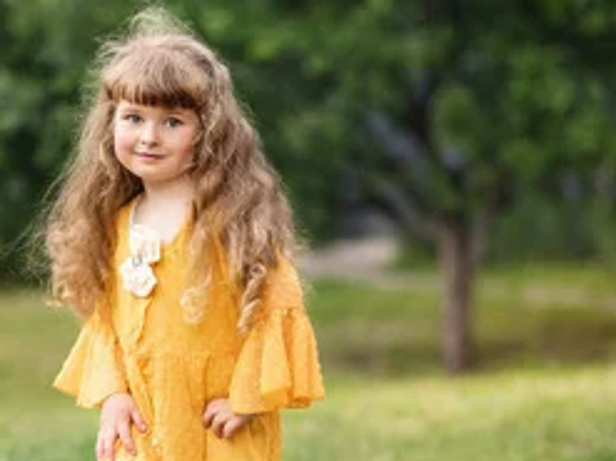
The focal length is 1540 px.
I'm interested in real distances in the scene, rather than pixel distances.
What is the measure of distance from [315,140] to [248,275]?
260 inches

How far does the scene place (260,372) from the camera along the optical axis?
395cm

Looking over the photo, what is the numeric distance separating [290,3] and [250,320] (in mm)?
7602

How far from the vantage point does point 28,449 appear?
759 cm

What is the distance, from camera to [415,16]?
11.0 m

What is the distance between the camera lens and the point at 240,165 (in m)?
4.17

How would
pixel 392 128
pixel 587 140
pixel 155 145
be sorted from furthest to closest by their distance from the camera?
pixel 392 128 > pixel 587 140 > pixel 155 145

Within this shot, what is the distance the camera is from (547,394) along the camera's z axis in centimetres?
933

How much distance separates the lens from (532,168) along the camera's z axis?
10.4 meters

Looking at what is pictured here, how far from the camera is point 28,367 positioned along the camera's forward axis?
480 inches

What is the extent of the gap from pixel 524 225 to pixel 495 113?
6.83 m

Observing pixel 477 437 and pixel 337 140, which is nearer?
pixel 477 437

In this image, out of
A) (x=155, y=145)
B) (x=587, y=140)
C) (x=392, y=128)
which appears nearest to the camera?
(x=155, y=145)

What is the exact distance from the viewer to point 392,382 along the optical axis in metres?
10.9

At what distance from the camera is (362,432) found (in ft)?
27.0

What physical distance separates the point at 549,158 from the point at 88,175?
21.6 feet

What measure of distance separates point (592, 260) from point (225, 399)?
13562 millimetres

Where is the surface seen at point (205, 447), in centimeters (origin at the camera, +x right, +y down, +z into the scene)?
(-27, 57, 402)

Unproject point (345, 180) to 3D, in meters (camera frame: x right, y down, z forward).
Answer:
(0.28, -0.38, 11.75)

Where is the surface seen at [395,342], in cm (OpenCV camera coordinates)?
(73, 95, 1309)

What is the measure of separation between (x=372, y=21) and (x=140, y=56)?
21.0 feet

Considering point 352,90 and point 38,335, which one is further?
point 38,335

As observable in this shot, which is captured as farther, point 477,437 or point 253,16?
point 253,16
